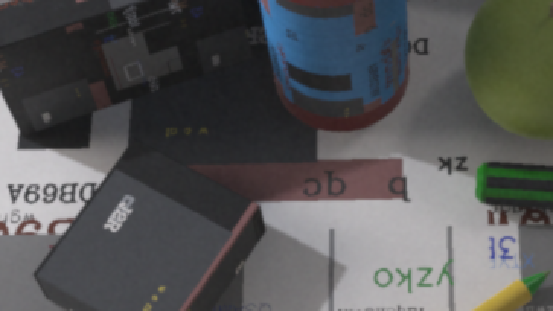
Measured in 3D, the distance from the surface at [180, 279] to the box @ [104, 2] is 13.1cm.
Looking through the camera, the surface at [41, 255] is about 78.4cm away.
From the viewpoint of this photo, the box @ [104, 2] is 75.0cm away.
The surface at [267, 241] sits 77.6cm from the camera.
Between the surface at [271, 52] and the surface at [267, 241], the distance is 8.9cm.
